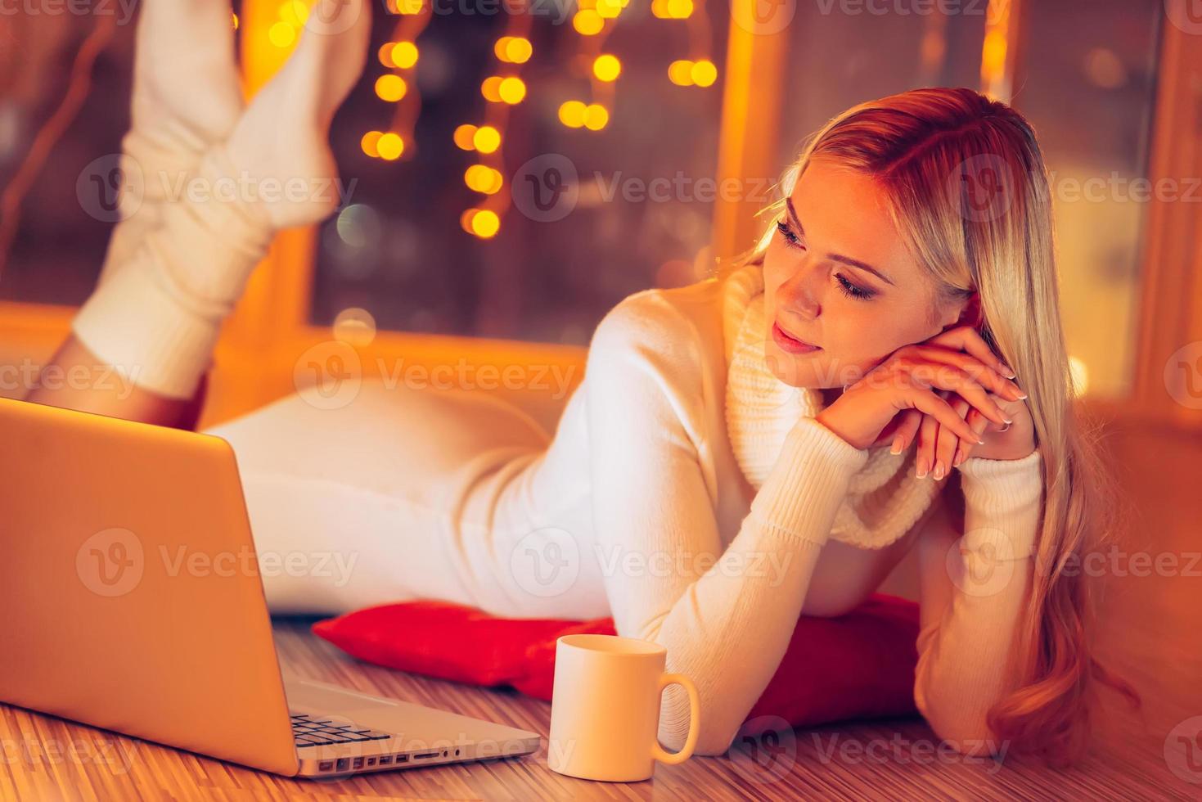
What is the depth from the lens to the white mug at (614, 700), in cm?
231.1
